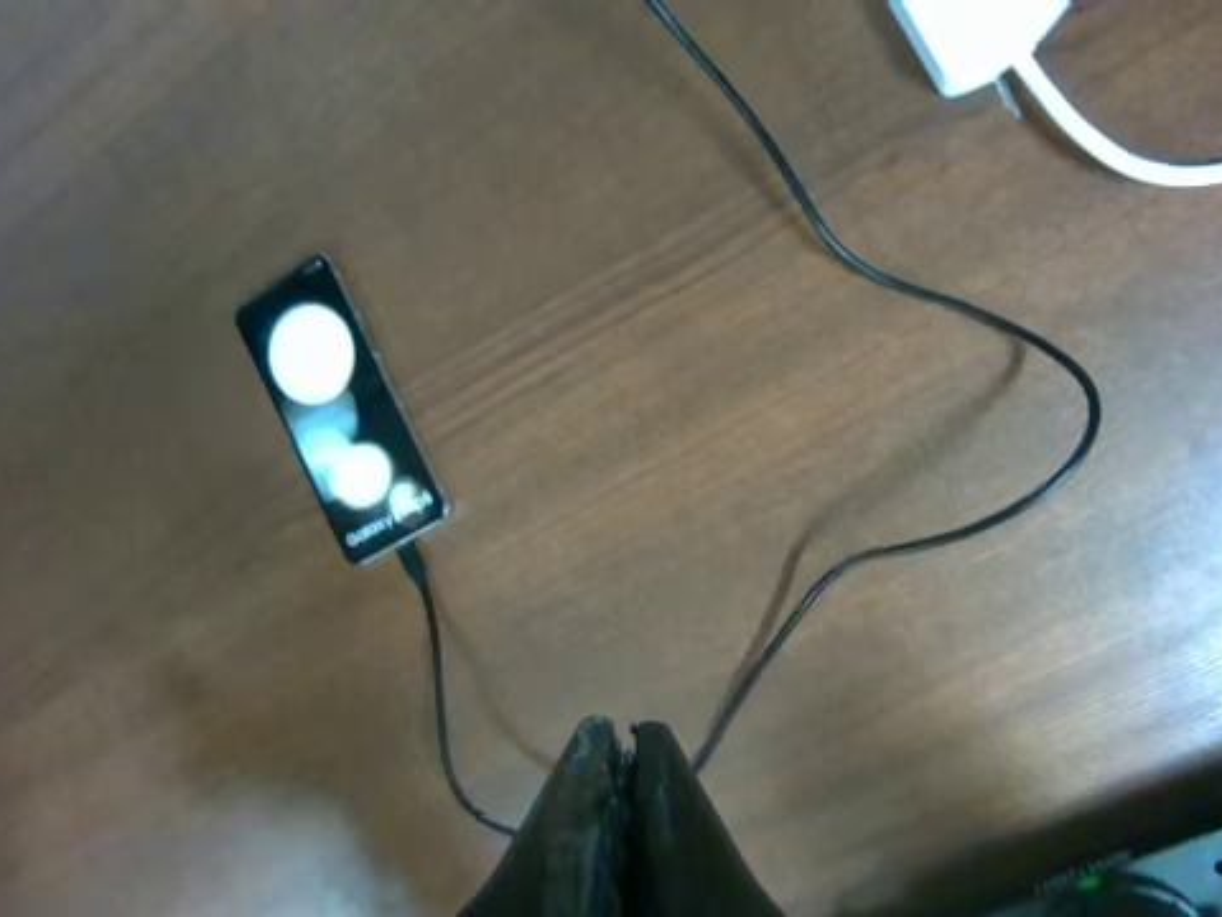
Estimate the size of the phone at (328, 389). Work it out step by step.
Actual size ≈ 16.5 cm
Endpoints: (278, 284), (403, 544)
Size in pixels = √((403 − 278)² + (544 − 284)²) = 288 px
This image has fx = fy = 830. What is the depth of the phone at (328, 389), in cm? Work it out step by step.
Distance from the camera = focal length × actual size / size in pixels = 830 × 16.5 / 288 = 47.6 cm
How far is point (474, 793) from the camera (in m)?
0.459
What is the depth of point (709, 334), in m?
0.411
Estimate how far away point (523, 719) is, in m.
0.448
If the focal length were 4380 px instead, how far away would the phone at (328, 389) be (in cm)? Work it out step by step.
Distance from the camera = focal length × actual size / size in pixels = 4380 × 16.5 / 288 = 250.9 cm
